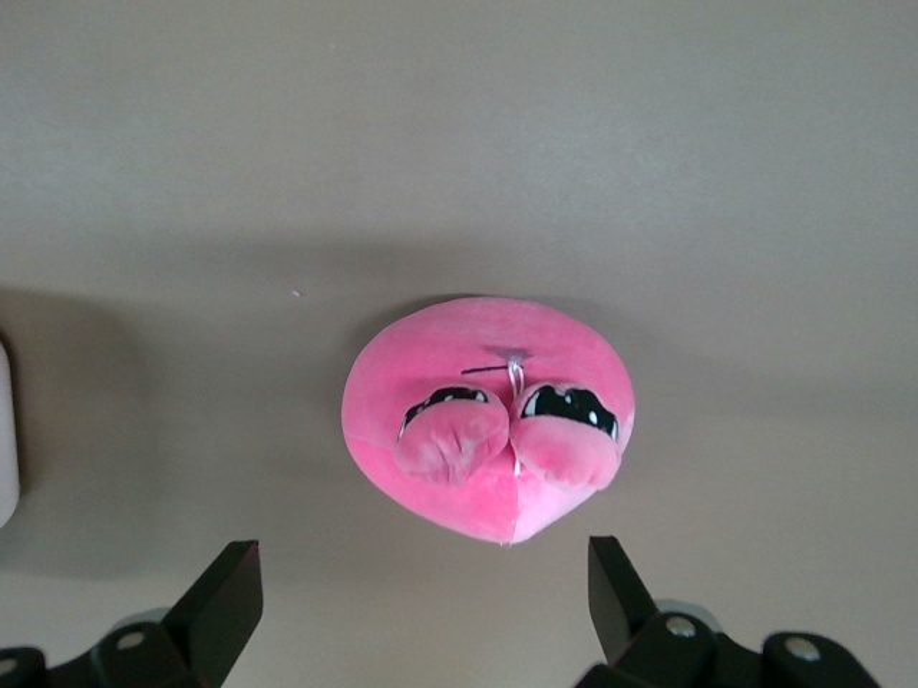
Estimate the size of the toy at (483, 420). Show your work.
Physical span ≈ 14.2 cm
Edge pixels: (442, 525), (531, 303)
Apparent span = √((531 - 442)² + (525 - 303)²) = 239 px
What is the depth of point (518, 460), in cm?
26.8
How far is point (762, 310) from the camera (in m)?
0.404
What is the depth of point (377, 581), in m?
0.473
